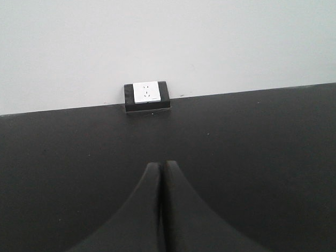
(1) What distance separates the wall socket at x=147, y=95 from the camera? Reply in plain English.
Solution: Estimated at 33.1 inches.
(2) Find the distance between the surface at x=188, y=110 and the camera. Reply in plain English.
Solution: Looks like 31.9 inches.
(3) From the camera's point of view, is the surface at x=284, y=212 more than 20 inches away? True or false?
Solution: False.
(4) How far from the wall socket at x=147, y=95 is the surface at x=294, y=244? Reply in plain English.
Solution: Around 23.4 inches, point to point.
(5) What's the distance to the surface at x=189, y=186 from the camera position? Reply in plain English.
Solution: 3.7 inches from the camera.
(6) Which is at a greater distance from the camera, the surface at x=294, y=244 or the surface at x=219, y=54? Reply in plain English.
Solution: That would be the surface at x=219, y=54.
